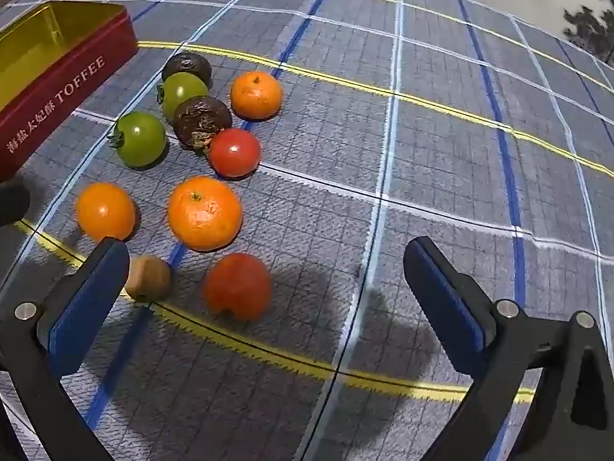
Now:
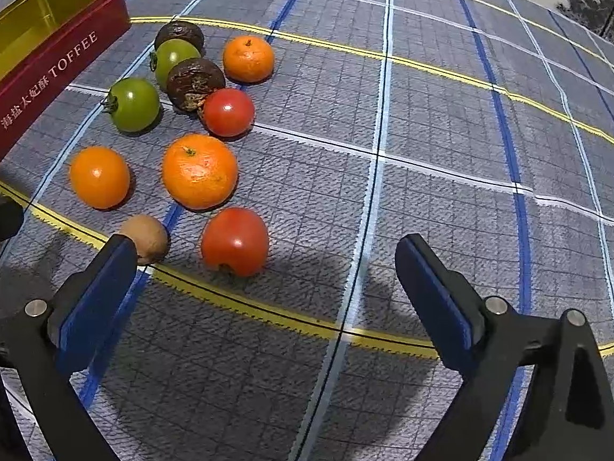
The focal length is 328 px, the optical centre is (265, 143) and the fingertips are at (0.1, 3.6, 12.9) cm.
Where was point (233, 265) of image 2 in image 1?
[235, 307]
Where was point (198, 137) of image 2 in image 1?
[204, 178]
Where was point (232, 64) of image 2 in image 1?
[239, 101]
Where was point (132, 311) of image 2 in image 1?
[137, 345]
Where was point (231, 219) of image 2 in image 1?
[235, 262]
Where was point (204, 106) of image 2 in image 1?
[211, 146]
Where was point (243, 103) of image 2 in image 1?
[250, 145]
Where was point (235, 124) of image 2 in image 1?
[241, 166]
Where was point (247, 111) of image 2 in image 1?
[254, 152]
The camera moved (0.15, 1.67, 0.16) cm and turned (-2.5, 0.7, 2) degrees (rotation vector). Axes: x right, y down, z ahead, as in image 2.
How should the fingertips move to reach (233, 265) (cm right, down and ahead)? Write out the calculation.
In image 1: (235, 307)
Lens distortion: too large to triangulate
Depth ≈ 13.6 cm
Right of the camera ≈ -1.4 cm
Down from the camera ≈ 5.3 cm
From the fingertips = (right, down, depth) - fingertips = (-1.4, 5.3, 13.6) - (0.1, 3.6, 12.9) = (-1.5, 1.7, 0.7) cm
Between the fingers? maybe
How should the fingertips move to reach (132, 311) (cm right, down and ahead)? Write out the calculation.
In image 1: (137, 345)
Lens distortion: too large to triangulate
Depth ≈ 14.0 cm
Right of the camera ≈ -6.7 cm
Down from the camera ≈ 8.4 cm
From the fingertips = (right, down, depth) - fingertips = (-6.7, 8.4, 14.0) - (0.1, 3.6, 12.9) = (-6.8, 4.8, 1.1) cm
Between the fingers? no
